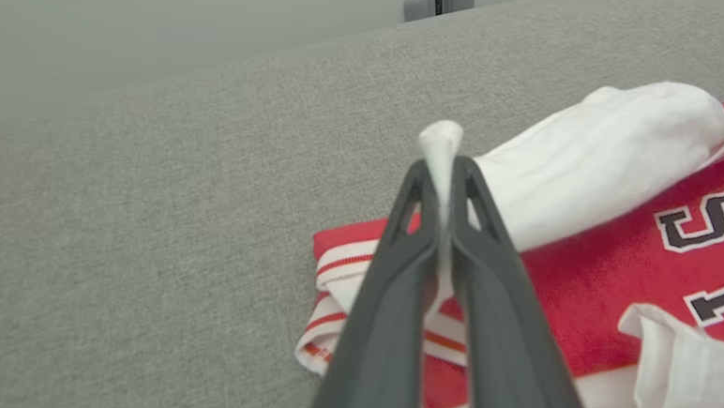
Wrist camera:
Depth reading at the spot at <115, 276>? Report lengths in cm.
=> 23.3 centimetres.
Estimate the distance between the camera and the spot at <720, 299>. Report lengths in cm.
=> 16.2 centimetres.
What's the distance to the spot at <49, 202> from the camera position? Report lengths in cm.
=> 28.0 centimetres.
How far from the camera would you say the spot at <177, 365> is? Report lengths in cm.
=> 19.9 centimetres.
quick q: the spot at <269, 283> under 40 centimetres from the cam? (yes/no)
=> Yes.
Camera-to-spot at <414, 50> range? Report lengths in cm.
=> 33.4 centimetres.
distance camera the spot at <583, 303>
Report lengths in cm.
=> 17.3 centimetres.
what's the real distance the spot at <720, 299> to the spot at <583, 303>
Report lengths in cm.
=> 5.5 centimetres.
